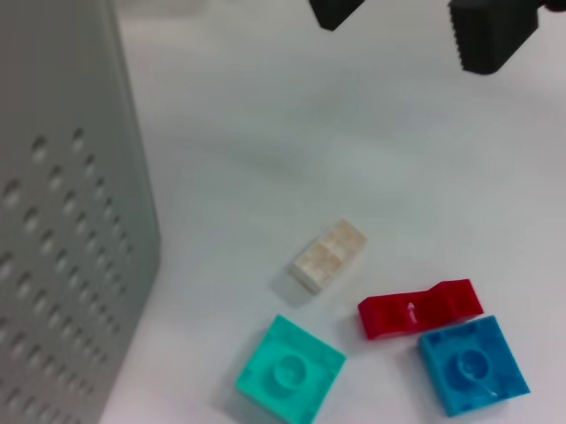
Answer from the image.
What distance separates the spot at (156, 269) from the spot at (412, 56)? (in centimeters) 18.4
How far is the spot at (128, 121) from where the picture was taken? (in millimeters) 140
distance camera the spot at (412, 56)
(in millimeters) 298
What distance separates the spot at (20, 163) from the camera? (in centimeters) 9.5
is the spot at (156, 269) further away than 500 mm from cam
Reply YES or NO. NO
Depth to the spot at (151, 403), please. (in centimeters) 20.5
